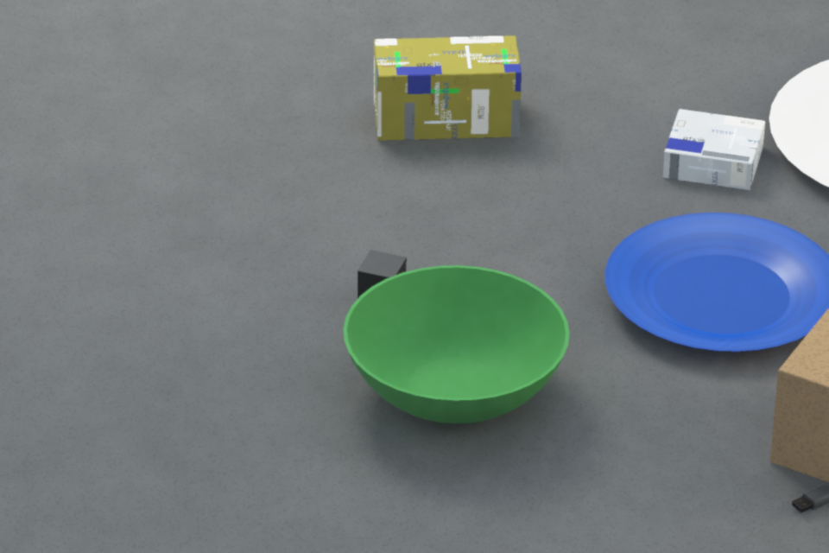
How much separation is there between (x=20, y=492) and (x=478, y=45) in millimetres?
675

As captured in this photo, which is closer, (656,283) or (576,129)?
(656,283)

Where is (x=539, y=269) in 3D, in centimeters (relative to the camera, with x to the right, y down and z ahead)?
(10.8, -0.6, 297.8)

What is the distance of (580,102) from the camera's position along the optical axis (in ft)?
10.48

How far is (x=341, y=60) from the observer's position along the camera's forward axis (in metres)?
3.25

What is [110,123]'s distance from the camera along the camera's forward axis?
3.16 meters

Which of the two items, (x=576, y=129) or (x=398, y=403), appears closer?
(x=398, y=403)

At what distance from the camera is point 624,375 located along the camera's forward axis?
112.45 inches

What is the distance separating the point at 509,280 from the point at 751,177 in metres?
0.32

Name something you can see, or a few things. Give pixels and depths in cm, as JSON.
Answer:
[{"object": "box", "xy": [446, 88], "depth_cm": 311.0}]

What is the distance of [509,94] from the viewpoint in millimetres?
3118

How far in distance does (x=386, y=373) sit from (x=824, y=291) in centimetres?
38.9

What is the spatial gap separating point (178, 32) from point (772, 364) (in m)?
0.74

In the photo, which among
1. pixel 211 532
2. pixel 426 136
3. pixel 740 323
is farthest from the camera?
pixel 426 136

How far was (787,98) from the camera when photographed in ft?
10.41

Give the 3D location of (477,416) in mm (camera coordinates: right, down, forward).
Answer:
(51, 112, 2757)

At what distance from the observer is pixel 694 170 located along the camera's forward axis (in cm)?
308.0

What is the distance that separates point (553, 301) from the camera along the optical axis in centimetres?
283.7
